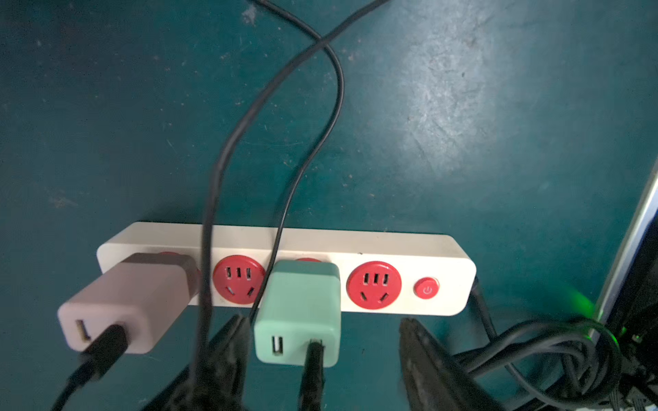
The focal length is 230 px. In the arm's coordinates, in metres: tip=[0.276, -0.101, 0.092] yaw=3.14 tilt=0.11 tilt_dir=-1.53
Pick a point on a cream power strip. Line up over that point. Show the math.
Cream power strip: pixel (392, 249)
Spot straight below the gripper: (326, 308)
Error right in the image: about 0.043 m
Error up in the image: about -0.001 m
Image right, in the arm's axes = (cos(yaw), sin(yaw)) = (cos(3.14), sin(3.14)) = (-1.000, 0.002)
Image up, in the arm's axes = (-sin(yaw), cos(yaw)) = (-0.002, -1.000)
Move = error right * image right + error up * image up = 0.043 * (-1.000, 0.002) + (-0.001) * (-0.002, -1.000) = (-0.043, 0.001) m
Goal = tip + move = (0.276, -0.101) + (-0.043, 0.001) = (0.233, -0.100) m
Length of the move = sqrt((-0.043)^2 + 0.001^2) = 0.043 m
Lined up before moving (within 0.02 m)? 0.043 >= 0.02, so no
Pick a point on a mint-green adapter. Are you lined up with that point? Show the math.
Mint-green adapter: pixel (299, 306)
Spot straight below the gripper: (326, 308)
Error right in the image: about -0.013 m
Error up in the image: about -0.001 m
Image right, in the arm's axes = (cos(yaw), sin(yaw)) = (cos(3.14), sin(3.14)) = (-1.000, 0.002)
Image up, in the arm's axes = (-sin(yaw), cos(yaw)) = (-0.002, -1.000)
Move = error right * image right + error up * image up = -0.013 * (-1.000, 0.002) + (-0.001) * (-0.002, -1.000) = (0.013, 0.001) m
Goal = tip + move = (0.276, -0.101) + (0.013, 0.001) = (0.289, -0.100) m
Length of the move = sqrt(0.013^2 + 0.001^2) = 0.013 m
Lined up (within 0.02 m)? 0.013 < 0.02, so yes
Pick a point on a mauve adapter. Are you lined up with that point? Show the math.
Mauve adapter: pixel (131, 302)
Spot straight below the gripper: (326, 308)
Error right in the image: about -0.089 m
Error up in the image: about 0.004 m
Image right, in the arm's axes = (cos(yaw), sin(yaw)) = (cos(3.14), sin(3.14)) = (-1.000, 0.002)
Image up, in the arm's axes = (-sin(yaw), cos(yaw)) = (-0.002, -1.000)
Move = error right * image right + error up * image up = -0.089 * (-1.000, 0.002) + 0.004 * (-0.002, -1.000) = (0.089, -0.004) m
Goal = tip + move = (0.276, -0.101) + (0.089, -0.004) = (0.365, -0.105) m
Length of the move = sqrt(0.089^2 + (-0.004)^2) = 0.089 m
Lined up (within 0.02 m)? 0.089 >= 0.02, so no
